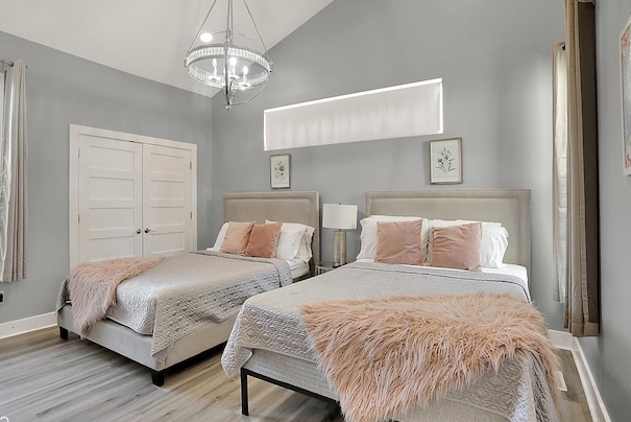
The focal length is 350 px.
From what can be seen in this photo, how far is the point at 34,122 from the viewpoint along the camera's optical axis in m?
3.37

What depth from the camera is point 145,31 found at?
370cm

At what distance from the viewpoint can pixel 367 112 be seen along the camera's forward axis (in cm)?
390

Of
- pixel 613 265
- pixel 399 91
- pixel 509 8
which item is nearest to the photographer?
pixel 613 265

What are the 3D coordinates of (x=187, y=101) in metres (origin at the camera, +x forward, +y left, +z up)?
(4.80, 1.77, 1.50)

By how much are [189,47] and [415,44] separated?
2.62 metres

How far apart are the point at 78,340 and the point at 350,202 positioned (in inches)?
117

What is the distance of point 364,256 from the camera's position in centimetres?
336

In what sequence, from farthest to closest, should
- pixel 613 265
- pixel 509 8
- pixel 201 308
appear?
1. pixel 509 8
2. pixel 201 308
3. pixel 613 265

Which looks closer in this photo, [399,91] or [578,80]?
[578,80]

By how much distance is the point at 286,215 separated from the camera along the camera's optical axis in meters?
4.28

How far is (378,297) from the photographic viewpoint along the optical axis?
198 centimetres

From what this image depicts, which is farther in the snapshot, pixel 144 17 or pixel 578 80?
pixel 144 17

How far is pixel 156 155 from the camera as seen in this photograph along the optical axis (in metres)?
4.44

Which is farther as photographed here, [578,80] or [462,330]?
[578,80]

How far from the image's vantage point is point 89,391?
227cm

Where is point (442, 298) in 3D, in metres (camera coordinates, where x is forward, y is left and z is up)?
(1.91, -0.70, -0.48)

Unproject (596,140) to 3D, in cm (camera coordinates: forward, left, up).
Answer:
(190, -153, 38)

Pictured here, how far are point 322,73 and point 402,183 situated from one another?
5.40 ft

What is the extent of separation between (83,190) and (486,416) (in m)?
4.09

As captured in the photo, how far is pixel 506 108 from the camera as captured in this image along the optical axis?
10.3ft

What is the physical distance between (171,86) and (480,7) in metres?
3.69

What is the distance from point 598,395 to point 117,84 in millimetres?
5053
